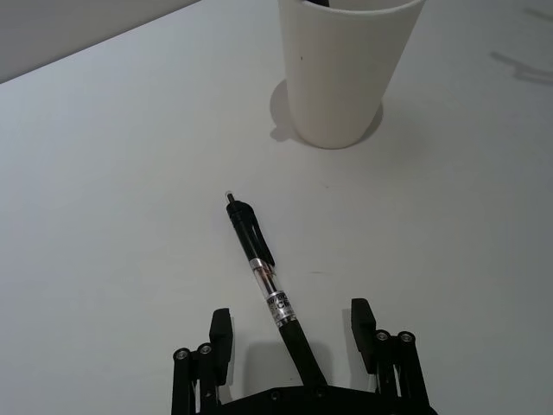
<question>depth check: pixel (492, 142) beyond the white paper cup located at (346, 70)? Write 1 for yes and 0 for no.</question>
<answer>1</answer>
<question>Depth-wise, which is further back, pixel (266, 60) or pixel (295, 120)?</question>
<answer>pixel (266, 60)</answer>
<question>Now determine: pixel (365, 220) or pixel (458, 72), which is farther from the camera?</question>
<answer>pixel (458, 72)</answer>
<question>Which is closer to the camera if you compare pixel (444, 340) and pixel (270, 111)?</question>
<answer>pixel (444, 340)</answer>
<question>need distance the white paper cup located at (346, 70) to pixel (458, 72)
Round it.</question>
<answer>19 centimeters</answer>
